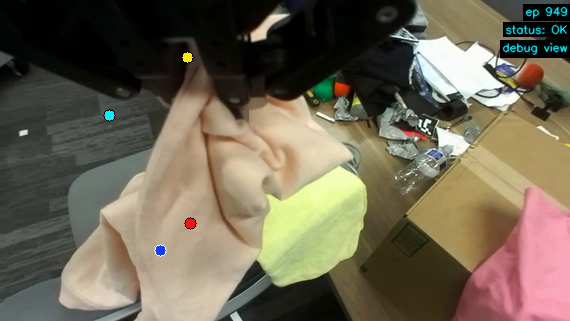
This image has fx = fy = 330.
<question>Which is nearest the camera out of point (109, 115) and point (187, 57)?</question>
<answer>Point (187, 57)</answer>
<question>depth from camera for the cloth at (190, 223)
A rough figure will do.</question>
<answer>15cm</answer>
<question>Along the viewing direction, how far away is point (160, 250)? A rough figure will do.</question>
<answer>14cm</answer>
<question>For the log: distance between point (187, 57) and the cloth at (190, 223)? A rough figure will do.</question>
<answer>7cm</answer>
